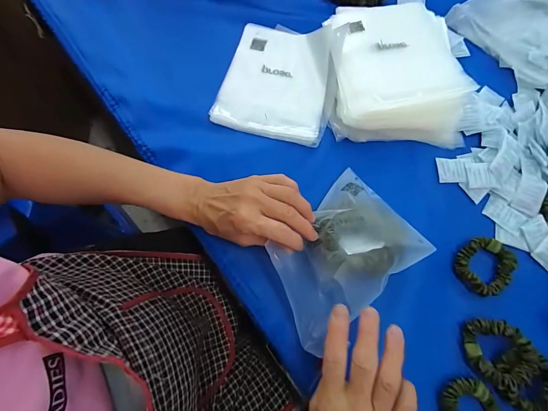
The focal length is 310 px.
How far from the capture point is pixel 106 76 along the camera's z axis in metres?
0.424

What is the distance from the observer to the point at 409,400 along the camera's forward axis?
0.842ft

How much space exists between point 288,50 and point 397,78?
163 mm

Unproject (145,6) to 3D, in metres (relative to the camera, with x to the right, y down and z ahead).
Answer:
(-0.198, -0.307, 0.466)

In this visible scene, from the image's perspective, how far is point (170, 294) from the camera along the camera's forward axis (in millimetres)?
451

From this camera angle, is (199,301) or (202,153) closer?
(202,153)

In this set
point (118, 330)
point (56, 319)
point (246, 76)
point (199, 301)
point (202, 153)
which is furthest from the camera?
point (199, 301)

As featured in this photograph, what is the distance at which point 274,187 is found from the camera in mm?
311

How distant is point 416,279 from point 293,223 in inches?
6.95

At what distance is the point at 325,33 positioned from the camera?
0.429 m

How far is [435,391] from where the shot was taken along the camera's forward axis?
0.321 metres

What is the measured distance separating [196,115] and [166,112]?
1.63 inches

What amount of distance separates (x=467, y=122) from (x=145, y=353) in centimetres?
48.6

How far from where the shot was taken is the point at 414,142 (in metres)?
0.395

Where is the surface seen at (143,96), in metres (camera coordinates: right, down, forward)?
(-0.177, -0.148, 0.417)

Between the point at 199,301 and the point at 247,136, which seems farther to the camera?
the point at 199,301

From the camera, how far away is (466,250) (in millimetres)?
351

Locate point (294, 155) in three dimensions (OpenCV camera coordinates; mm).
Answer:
(26, -65, 393)

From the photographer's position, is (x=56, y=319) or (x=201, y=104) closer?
(x=56, y=319)

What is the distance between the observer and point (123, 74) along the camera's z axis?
42.8cm

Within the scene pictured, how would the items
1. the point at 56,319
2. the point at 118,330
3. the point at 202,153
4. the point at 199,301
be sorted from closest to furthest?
the point at 56,319, the point at 118,330, the point at 202,153, the point at 199,301

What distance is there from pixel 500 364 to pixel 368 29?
1.431 feet

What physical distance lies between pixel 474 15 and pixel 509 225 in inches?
13.85
